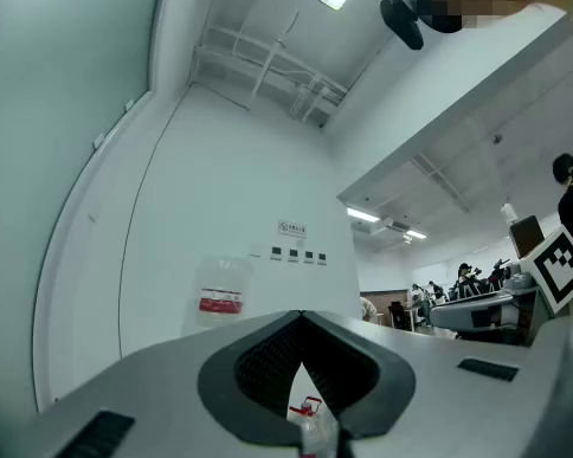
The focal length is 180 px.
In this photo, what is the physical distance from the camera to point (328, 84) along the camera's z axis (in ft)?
5.72

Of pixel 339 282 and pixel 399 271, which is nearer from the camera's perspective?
pixel 339 282

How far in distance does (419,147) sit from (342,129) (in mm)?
1145

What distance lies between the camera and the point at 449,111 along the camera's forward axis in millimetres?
814

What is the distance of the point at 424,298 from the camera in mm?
5216

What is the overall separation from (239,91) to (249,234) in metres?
1.83

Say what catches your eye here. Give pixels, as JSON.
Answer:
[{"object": "red cap", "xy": [307, 410]}]

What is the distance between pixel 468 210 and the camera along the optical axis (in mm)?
4271

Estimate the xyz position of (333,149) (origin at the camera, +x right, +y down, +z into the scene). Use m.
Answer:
(0.604, -1.056, 2.172)

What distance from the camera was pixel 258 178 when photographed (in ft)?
4.81

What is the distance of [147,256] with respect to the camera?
2.929 ft

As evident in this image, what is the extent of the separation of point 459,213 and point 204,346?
7.35 metres

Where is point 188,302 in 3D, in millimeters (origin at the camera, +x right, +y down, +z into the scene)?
(-502, 372, 832)

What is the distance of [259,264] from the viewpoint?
1.20 meters

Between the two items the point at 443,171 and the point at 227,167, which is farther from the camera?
the point at 443,171

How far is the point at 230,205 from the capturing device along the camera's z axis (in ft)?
4.12

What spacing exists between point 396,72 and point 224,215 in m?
2.19

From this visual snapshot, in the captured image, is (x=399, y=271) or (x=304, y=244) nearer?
(x=304, y=244)
